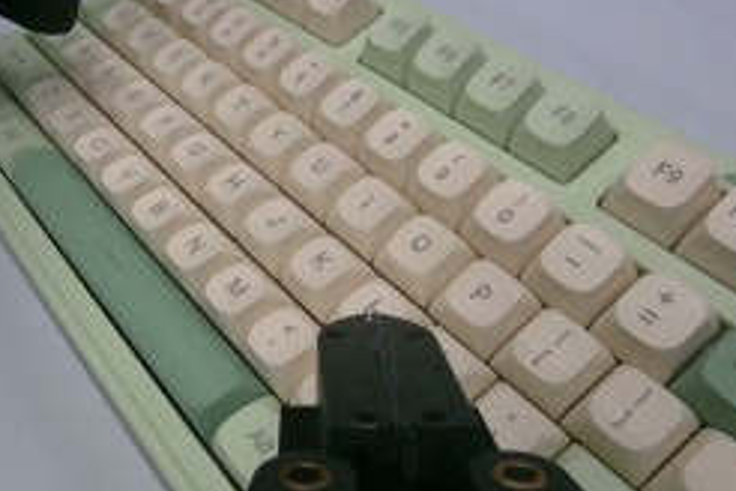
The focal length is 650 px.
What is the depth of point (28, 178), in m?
0.196
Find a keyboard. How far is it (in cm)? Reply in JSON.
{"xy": [264, 160], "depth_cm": 17.7}
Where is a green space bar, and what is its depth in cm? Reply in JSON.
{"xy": [204, 378], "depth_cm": 14.5}
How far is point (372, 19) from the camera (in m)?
0.199
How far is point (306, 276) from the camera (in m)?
0.152
